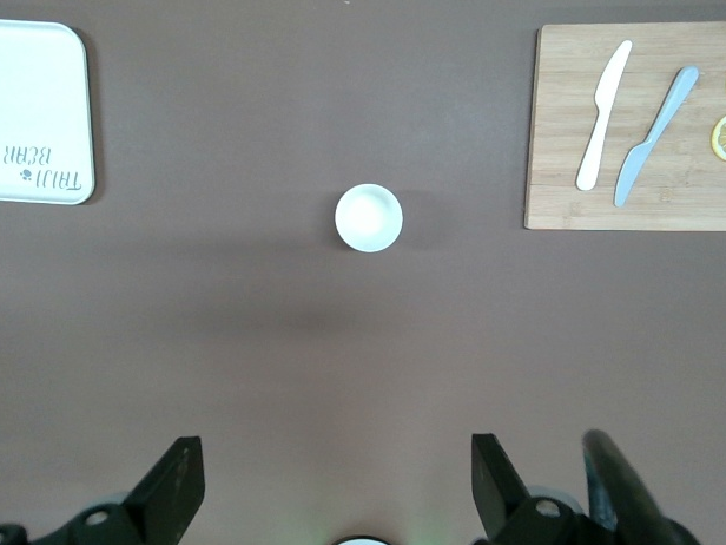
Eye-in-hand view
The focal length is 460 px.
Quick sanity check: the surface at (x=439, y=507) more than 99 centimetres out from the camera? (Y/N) N
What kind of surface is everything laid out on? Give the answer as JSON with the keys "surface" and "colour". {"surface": "smooth flat surface", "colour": "greyish brown"}
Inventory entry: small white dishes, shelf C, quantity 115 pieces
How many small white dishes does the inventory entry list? 115 pieces
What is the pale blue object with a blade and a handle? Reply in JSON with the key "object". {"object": "knife"}
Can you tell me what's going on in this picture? Dark gripper fingers reach in from the bottom edge toward a scene with a small round white dish, a pale tray with lettering, and a wooden board holding two knives and part of a lemon slice.
